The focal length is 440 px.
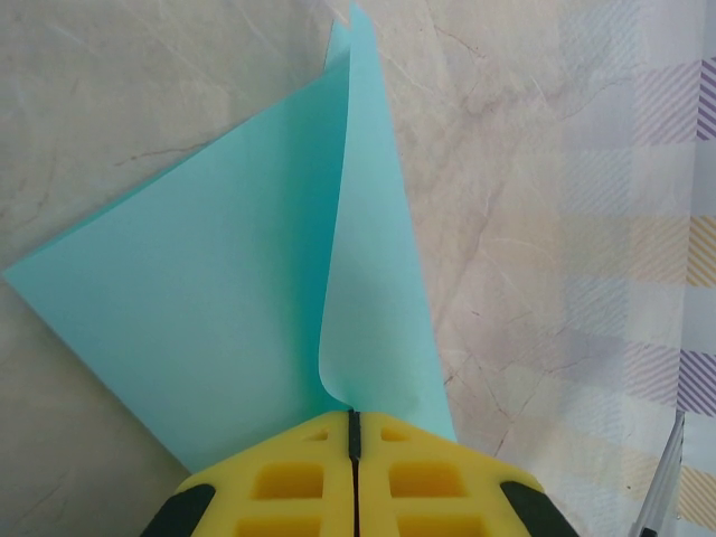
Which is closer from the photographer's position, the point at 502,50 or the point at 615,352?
the point at 502,50

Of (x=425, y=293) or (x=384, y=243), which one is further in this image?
(x=425, y=293)

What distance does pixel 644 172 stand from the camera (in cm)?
30.5

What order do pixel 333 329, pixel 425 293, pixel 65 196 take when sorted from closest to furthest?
pixel 65 196, pixel 333 329, pixel 425 293

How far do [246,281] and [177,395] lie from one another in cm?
2.2

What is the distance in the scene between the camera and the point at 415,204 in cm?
11.8

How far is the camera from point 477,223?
142mm

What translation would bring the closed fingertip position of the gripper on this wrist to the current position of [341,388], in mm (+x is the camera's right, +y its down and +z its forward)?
(-3, -10, 0)

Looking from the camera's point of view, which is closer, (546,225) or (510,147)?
(510,147)

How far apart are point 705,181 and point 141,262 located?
64.3cm

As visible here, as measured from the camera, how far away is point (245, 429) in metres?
0.081

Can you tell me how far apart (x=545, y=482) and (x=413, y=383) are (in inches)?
6.03

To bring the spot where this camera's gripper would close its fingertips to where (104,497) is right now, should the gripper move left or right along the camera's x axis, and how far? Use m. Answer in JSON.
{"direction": "left", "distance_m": 0.039}

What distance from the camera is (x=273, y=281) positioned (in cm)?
8.2

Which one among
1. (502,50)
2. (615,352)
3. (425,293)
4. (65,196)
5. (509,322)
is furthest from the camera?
(615,352)

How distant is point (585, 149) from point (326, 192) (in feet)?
0.578

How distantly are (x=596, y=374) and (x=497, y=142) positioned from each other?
0.184m

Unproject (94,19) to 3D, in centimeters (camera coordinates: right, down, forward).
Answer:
(-3.6, -3.5, 6.1)

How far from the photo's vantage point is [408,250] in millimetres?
106

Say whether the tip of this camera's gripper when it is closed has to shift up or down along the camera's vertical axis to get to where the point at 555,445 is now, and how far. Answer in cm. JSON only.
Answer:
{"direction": "down", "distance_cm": 5.3}

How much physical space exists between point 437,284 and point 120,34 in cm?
9.6

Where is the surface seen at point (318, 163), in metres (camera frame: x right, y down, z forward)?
(-0.007, -0.021, 0.088)

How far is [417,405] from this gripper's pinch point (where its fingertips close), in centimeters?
2.2

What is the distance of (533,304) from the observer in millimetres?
182

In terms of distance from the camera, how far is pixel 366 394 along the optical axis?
0.097m

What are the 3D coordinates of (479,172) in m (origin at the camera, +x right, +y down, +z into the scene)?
(0.041, -0.031, 0.141)

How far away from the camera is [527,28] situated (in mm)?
157
